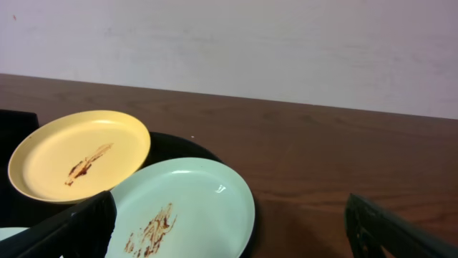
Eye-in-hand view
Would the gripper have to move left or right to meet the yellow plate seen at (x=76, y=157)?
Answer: left
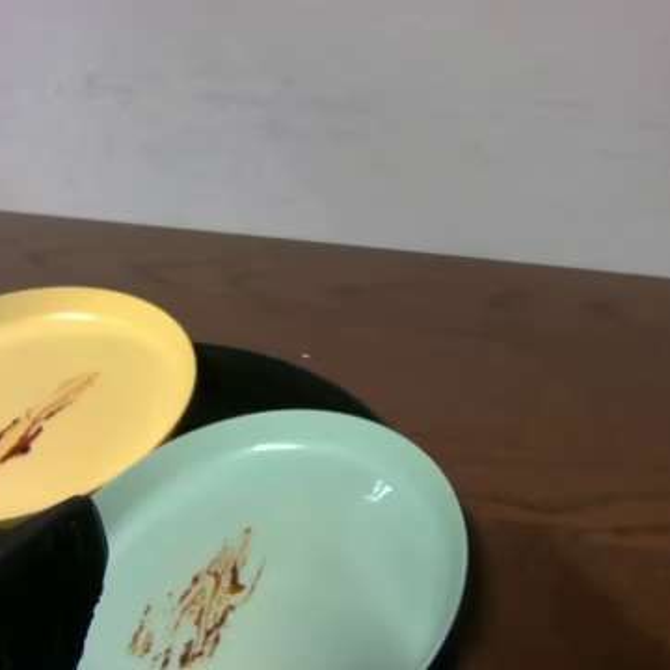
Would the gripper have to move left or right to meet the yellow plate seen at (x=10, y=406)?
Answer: left
